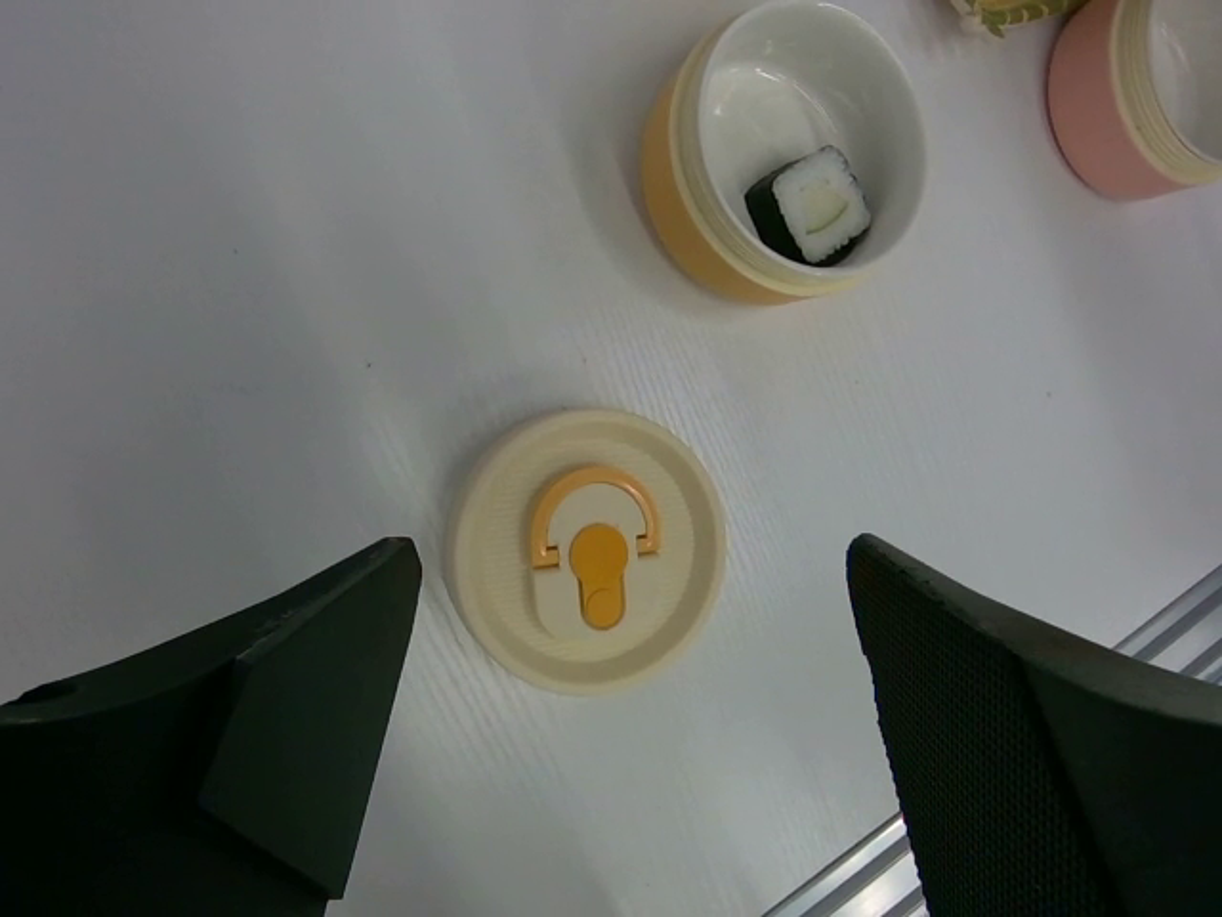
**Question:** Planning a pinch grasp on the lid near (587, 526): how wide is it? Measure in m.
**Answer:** 0.116 meters wide.

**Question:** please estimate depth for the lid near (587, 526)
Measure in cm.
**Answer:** That's 29.6 centimeters.

